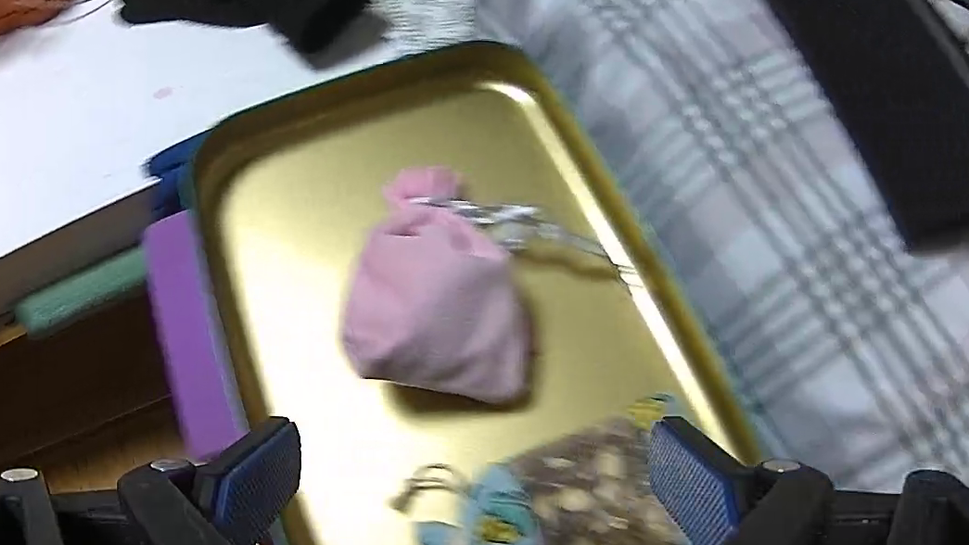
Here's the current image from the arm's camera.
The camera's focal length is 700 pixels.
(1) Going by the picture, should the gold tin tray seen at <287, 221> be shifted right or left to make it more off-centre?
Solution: Left.
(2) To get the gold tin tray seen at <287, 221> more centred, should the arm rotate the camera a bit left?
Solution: Yes.
